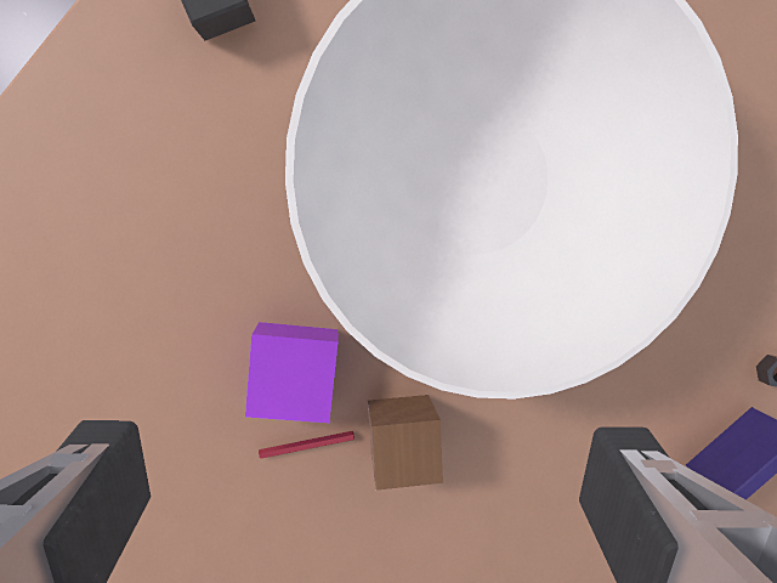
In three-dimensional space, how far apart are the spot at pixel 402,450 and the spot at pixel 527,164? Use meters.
approx. 0.154 m
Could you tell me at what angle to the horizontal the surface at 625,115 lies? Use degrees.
approx. 50°
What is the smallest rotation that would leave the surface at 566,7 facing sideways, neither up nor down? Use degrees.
approx. 32°
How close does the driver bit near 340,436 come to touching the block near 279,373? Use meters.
approx. 0.016 m
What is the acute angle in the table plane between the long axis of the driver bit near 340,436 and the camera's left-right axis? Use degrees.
approx. 10°
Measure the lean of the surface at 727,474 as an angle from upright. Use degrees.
approx. 0°
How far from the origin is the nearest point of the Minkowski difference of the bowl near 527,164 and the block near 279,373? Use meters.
approx. 0.026 m
